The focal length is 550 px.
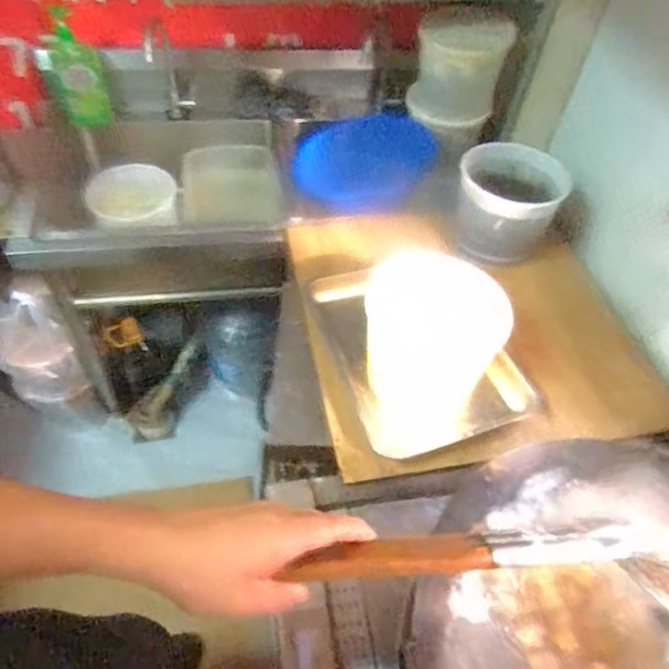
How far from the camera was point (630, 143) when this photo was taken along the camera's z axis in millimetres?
1124

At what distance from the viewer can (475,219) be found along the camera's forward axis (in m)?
1.061

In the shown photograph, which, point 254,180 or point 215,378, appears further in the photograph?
point 215,378

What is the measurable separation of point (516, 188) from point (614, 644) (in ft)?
2.766

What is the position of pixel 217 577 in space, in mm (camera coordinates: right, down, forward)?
(-85, 176, 398)

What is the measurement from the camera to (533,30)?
1162 mm

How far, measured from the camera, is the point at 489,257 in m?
1.143

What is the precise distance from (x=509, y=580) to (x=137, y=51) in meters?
1.357

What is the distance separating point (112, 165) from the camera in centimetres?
150.3

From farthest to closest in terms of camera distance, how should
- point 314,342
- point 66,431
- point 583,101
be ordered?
point 66,431, point 583,101, point 314,342

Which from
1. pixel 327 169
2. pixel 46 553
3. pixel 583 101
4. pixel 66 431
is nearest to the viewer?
pixel 46 553

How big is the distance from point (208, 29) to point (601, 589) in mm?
1323

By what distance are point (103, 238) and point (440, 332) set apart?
29.64 inches

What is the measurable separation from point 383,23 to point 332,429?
94.0 cm

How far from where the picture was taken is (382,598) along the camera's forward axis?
2.600 feet

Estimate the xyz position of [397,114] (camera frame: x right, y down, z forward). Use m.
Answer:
(0.154, -0.535, 1.333)

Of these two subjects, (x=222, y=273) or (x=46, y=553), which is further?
(x=222, y=273)

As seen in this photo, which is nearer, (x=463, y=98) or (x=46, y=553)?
(x=46, y=553)

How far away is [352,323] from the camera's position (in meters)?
0.962

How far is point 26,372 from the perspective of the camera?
146.1cm

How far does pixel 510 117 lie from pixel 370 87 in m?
0.370

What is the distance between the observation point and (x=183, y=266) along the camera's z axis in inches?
49.33

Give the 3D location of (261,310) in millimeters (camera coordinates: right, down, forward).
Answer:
(-209, -70, 1560)
